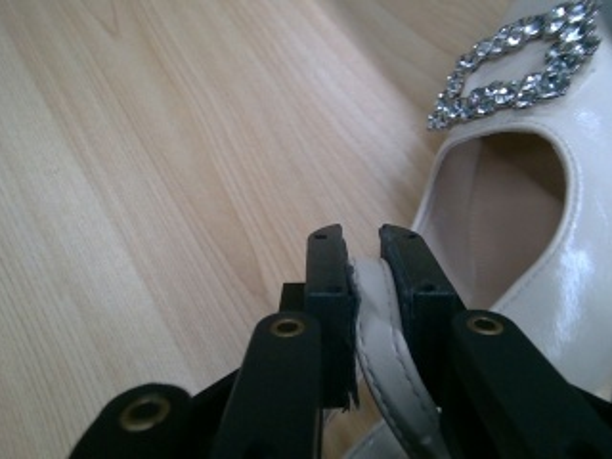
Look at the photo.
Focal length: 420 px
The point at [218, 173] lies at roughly 184mm from the camera.
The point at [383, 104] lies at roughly 192mm from the camera.
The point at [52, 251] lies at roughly 176mm from the camera.
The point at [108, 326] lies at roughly 169mm from the camera.
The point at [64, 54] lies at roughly 199mm from the camera.
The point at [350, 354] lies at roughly 80mm from the camera.
